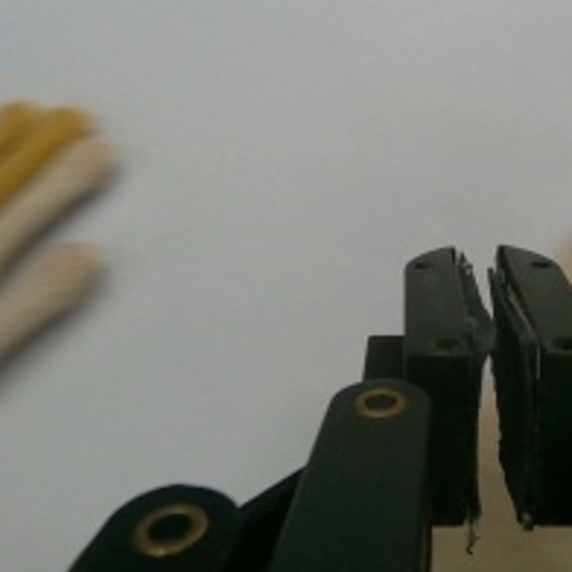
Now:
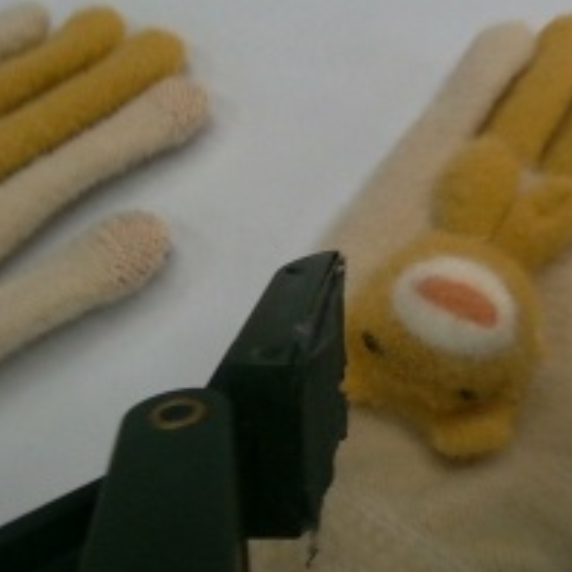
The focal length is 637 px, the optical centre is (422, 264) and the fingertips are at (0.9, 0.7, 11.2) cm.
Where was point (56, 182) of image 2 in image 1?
[3, 236]
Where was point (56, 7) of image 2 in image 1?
out of view
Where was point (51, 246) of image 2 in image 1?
[10, 284]
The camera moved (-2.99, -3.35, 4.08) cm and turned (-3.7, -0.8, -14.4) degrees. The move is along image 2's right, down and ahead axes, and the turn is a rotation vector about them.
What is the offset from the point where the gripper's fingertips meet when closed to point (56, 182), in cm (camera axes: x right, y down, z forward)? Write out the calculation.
Match in image 1: (3, 236)
Lens distortion: small
Corrected for the turn = (3, 236) rotated by (3.7, 0.8, 14.4) degrees = (37, 93)
Shift in y = 93 − 182 = -89 px
Pixels from centre = 93 − 264 = -171 px
Depth = (focal length × move down − pixels from centre × move ahead) / shift = (637 × (-3.35) − (-171) × 4.08) / (-89) = (-2133.95 − (-697.68)) / (-89) = -1436.27 / (-89) = 16.1 cm
Right of the camera = (x − centre x) × depth / focal length = (56 − 422) × 16.1 / 637 = -9.3 cm
Down from the camera = (y − centre y) × depth / focal length = (182 − 264) × 16.1 / 637 = -2.1 cm
Offset = (right, down, depth) − fingertips = (-9.3, -2.1, 16.1) − (0.9, 0.7, 11.2) = (-10.2, -2.8, 4.9) cm
Between the fingers? no
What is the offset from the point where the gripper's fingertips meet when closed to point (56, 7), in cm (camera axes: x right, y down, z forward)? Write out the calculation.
Match in image 1: out of view, so can't triangulate
Depth by eye ≈ 20.4 cm
Right of the camera = (x − centre x) × depth / focal length = (56 − 422) × 20.4 / 637 = -11.7 cm
Down from the camera = (y − centre y) × depth / focal length = (7 − 264) × 20.4 / 637 = -8.2 cm
Offset = (right, down, depth) − fingertips = (-11.7, -8.2, 20.4) − (0.9, 0.7, 11.2) = (-12.6, -8.9, 9.2) cm
Between the fingers? no
